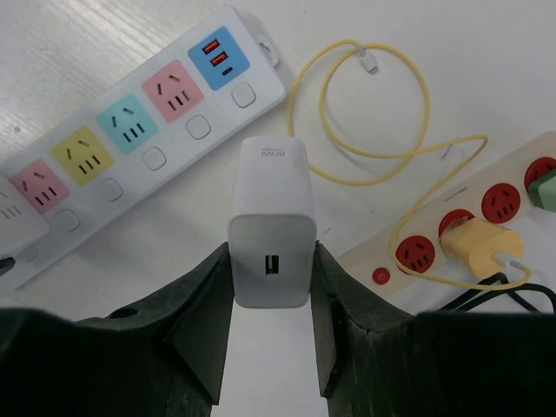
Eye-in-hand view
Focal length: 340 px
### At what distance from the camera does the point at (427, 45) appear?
Approx. 294mm

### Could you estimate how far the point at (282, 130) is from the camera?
Approx. 296mm

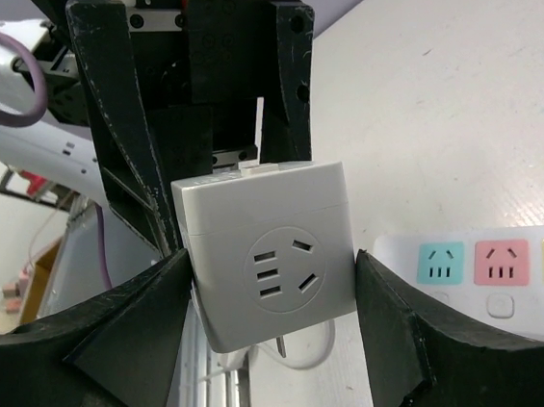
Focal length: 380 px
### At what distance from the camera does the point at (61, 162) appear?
Approx. 423mm

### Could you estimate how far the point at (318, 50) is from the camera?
Approx. 634mm

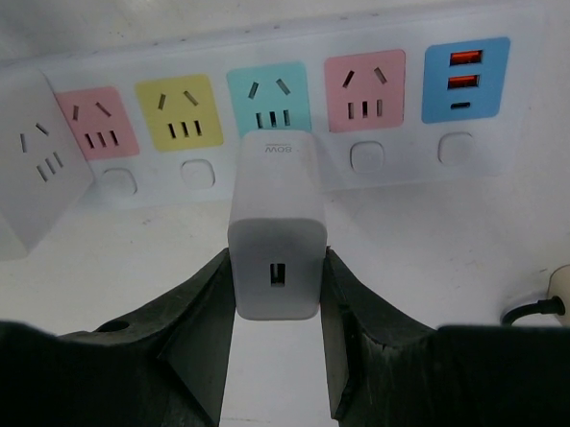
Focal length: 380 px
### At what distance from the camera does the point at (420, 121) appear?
Approx. 170mm

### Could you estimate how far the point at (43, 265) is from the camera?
Approx. 272mm

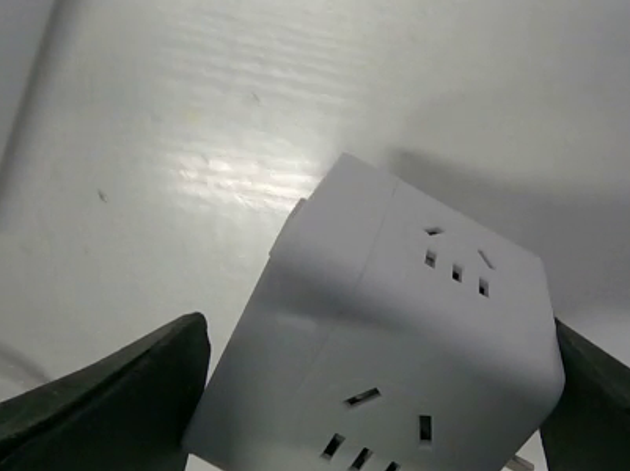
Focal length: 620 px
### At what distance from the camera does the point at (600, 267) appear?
Approx. 175mm

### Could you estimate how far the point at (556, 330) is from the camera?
Approx. 124mm

